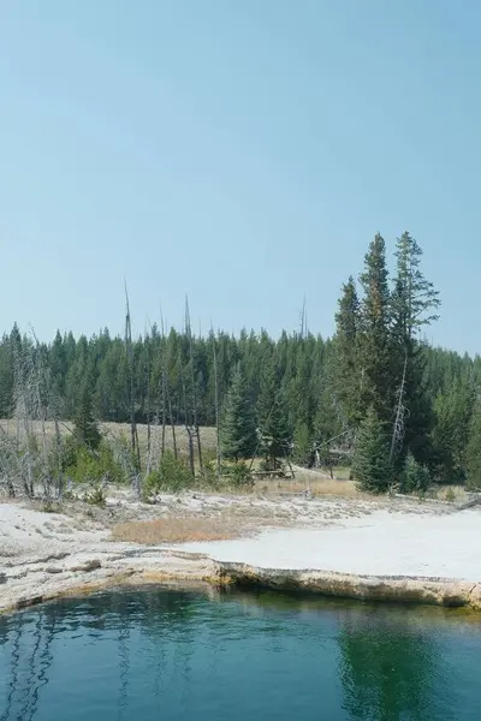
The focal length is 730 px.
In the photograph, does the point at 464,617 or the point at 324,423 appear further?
the point at 324,423

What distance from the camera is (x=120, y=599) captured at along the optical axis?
18922mm

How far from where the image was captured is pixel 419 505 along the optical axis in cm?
3509

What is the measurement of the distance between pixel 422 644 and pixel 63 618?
8.22m

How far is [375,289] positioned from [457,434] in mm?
13227

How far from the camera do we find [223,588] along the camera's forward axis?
64.9 ft

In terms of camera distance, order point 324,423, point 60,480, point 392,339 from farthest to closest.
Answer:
point 324,423, point 392,339, point 60,480

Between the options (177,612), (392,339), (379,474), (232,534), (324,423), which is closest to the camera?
(177,612)

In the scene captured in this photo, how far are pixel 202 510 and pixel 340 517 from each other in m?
5.77

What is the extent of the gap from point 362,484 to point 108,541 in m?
18.9

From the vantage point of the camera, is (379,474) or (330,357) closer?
(379,474)

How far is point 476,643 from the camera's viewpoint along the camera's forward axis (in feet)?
49.8

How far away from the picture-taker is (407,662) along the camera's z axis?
1438 cm

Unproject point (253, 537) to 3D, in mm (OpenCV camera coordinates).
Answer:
(422, 5929, 24469)

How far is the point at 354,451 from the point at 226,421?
11.7 meters

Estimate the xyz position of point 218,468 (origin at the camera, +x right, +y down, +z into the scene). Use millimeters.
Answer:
(-1385, 6699, 45562)

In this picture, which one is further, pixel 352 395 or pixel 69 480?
pixel 352 395

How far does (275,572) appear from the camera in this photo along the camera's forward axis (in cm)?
1908

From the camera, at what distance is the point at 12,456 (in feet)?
105

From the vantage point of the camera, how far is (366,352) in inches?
1779

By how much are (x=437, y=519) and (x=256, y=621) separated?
1537 cm

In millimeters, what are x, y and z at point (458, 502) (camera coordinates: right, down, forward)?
(10902, 7118, 36562)

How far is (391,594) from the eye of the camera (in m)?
18.1
